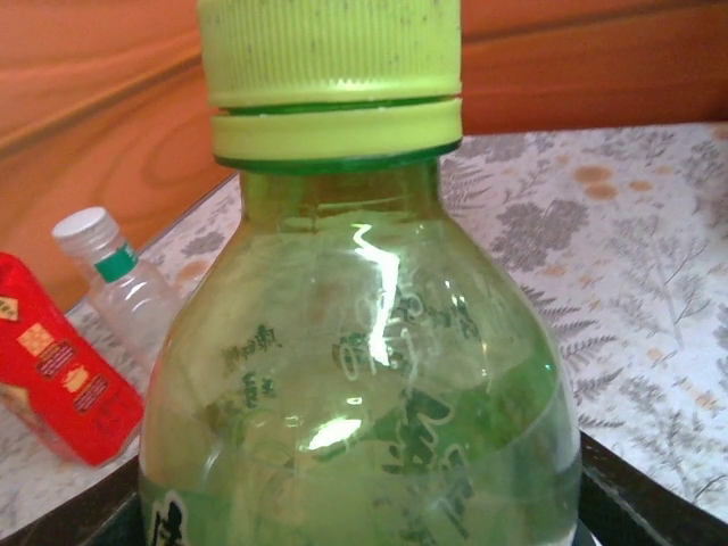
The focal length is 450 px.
Range to the bottle at pixel (x=364, y=398) in centimeters? Answer in JSON.
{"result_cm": 6.3}
Range to point (x=17, y=147) in centimeters? Answer in JSON.
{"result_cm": 52.2}
Range to point (x=121, y=250) in centimeters? Answer in JSON.
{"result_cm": 33.1}
Range to point (x=270, y=226) in centimeters? Answer in JSON.
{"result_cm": 7.3}
Range to point (x=129, y=322) in centimeters? Answer in JSON.
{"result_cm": 34.5}
